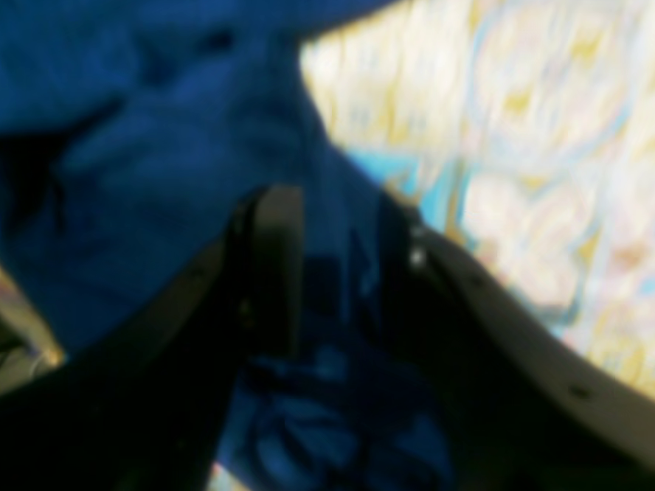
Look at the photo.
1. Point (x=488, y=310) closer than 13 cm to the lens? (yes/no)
yes
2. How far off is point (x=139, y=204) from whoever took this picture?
16.4 cm
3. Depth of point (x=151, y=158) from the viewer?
16.2 cm
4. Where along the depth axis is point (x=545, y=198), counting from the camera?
20.3 cm
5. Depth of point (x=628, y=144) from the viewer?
20.2 cm
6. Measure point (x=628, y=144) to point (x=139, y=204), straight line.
23.4 cm
